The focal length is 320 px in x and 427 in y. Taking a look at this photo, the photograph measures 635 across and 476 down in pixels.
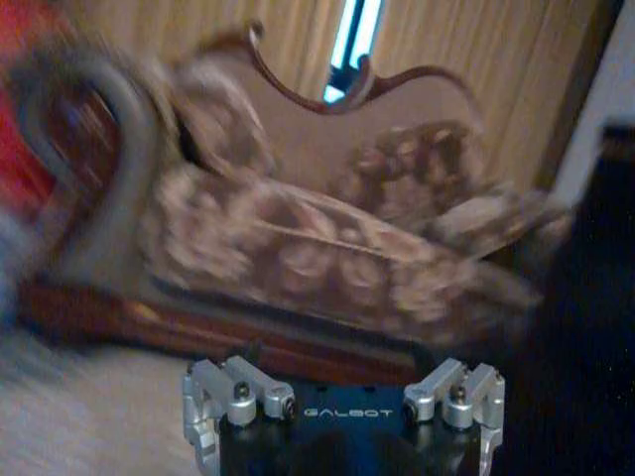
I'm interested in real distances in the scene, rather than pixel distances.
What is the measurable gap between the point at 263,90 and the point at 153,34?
2.755ft

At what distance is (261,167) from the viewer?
1003mm

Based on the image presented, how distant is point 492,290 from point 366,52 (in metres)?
1.66

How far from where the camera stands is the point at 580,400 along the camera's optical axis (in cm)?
60.5

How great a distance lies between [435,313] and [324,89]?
164.7cm

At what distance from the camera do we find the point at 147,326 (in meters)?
0.87

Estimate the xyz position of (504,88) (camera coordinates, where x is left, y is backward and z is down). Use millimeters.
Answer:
(-1463, -2577, -921)

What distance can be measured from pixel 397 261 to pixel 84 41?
853 millimetres

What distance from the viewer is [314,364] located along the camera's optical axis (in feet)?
3.34

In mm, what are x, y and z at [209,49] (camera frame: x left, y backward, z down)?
(553, -1588, -714)

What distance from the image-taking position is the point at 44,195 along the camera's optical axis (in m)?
0.84

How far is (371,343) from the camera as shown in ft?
3.46

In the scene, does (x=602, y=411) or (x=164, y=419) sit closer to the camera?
(x=602, y=411)

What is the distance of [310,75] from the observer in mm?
2229

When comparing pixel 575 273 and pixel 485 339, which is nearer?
pixel 575 273

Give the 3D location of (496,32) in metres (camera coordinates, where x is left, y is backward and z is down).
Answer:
(-1.324, -2.436, -1.193)

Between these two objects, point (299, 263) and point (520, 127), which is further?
point (520, 127)

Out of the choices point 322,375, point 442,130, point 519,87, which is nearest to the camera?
point 322,375

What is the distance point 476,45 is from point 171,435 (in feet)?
8.84

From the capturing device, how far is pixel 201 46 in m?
1.59

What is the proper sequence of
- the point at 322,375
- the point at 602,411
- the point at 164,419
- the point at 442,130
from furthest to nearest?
1. the point at 442,130
2. the point at 322,375
3. the point at 164,419
4. the point at 602,411

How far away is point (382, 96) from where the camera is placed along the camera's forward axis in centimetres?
182.9

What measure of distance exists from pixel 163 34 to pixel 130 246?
1.53 m
